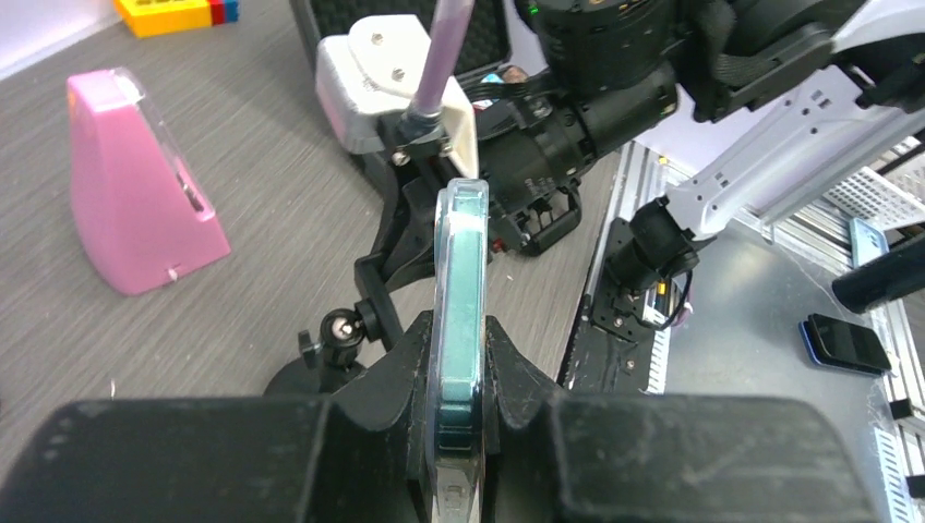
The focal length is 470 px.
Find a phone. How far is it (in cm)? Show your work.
Position in the image: (459, 271)
Edges: (430, 350), (484, 351)
Size in the image = sqrt((484 - 430)**2 + (351 - 350)**2) = 54 px
Actual size ~ 1.1 cm
Distance = focal length * actual size / size in the image = 470 * 1.1 / 54 = 9.6 cm
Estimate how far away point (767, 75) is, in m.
0.217
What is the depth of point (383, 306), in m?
0.282
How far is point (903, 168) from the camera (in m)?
0.863
